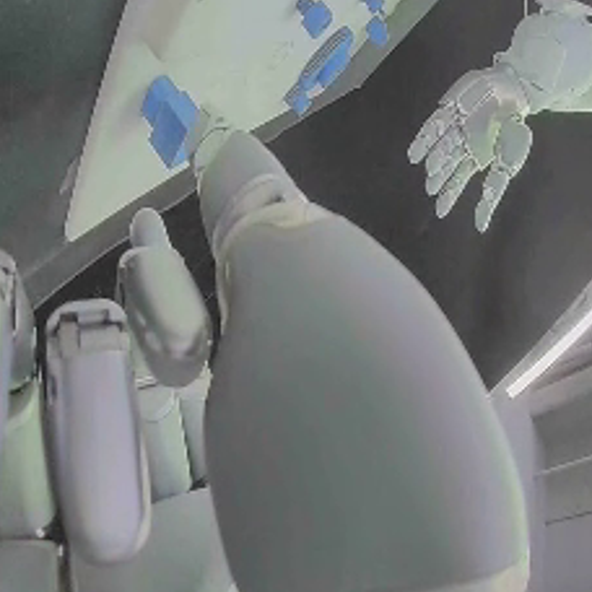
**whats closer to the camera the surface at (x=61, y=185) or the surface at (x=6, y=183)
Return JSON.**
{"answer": "surface at (x=6, y=183)"}

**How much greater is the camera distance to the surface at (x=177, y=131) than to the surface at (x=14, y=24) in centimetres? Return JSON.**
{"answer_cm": 6.4}

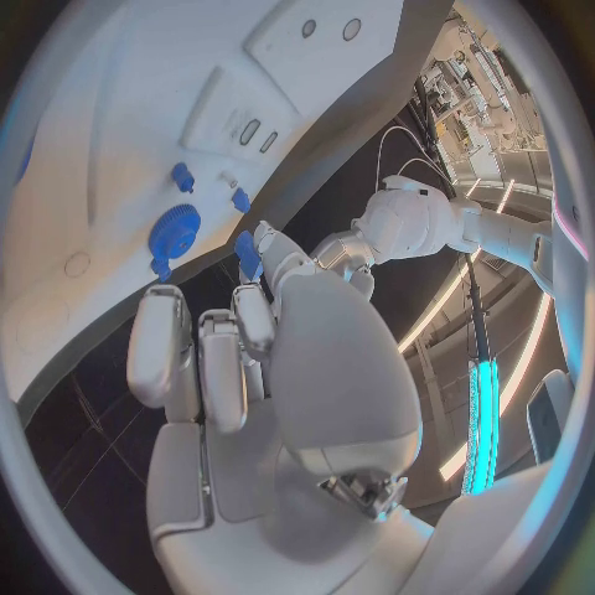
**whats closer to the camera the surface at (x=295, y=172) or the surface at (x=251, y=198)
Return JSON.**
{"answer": "surface at (x=251, y=198)"}

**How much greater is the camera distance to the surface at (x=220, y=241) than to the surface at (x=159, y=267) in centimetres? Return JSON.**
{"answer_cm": 14.1}

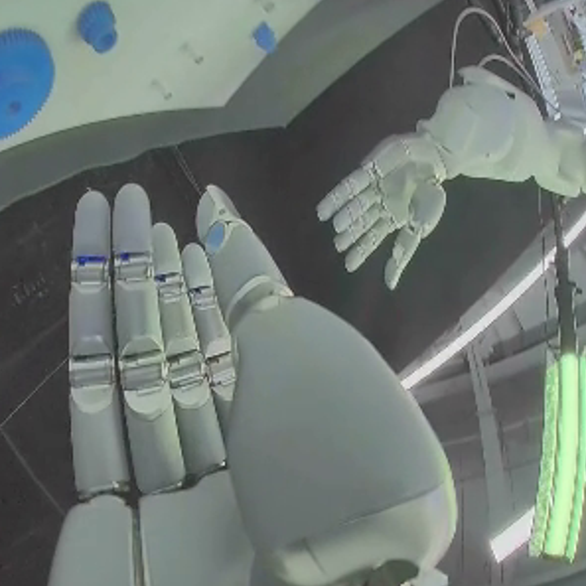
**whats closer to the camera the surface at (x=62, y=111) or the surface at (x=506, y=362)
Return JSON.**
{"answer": "surface at (x=62, y=111)"}

